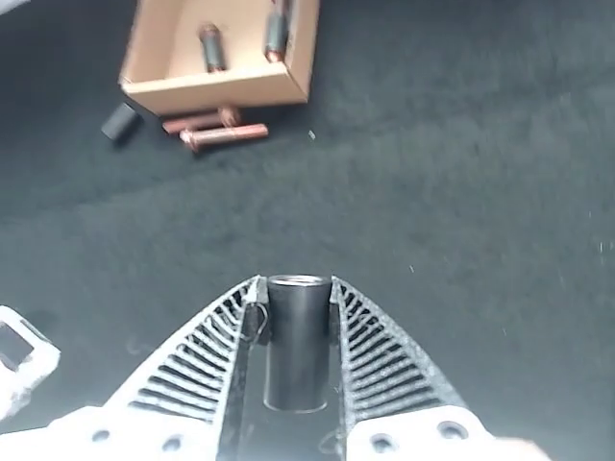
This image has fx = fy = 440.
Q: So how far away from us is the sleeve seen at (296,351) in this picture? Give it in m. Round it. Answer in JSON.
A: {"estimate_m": 0.12}
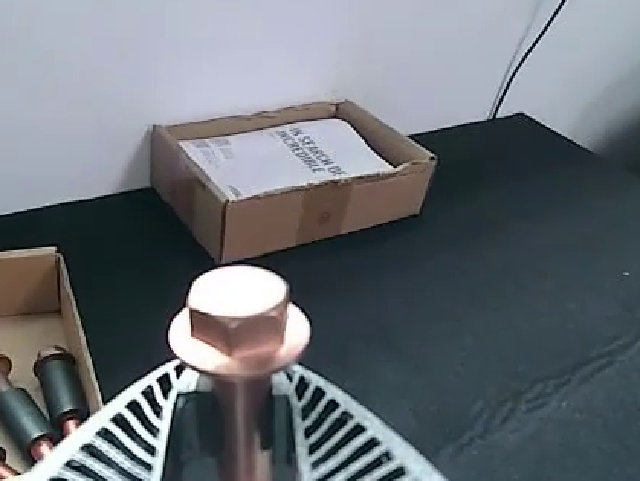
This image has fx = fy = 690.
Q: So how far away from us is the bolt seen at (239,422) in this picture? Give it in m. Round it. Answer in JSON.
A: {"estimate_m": 0.12}
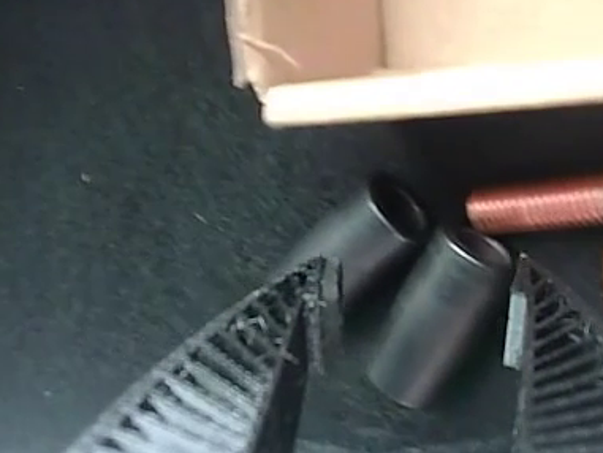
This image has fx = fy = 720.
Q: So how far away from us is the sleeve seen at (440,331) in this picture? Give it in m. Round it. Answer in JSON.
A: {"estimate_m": 0.15}
